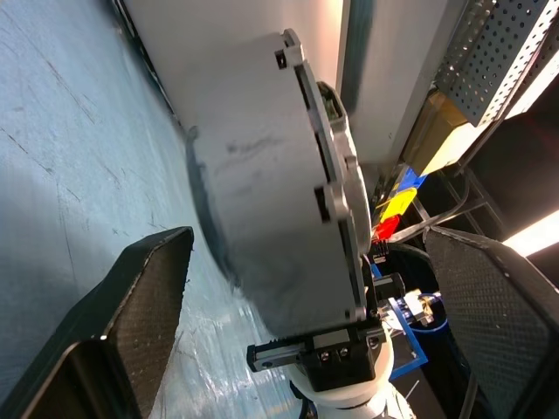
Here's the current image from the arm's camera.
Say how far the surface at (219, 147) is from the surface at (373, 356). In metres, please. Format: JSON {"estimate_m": 0.122}
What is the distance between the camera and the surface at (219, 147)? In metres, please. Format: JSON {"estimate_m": 0.085}
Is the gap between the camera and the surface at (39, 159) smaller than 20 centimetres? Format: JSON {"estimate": true}
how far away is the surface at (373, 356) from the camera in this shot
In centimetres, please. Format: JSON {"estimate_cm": 15.5}
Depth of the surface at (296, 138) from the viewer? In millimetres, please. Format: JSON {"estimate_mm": 81}
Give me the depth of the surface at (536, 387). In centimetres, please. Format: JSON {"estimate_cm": 6.1}
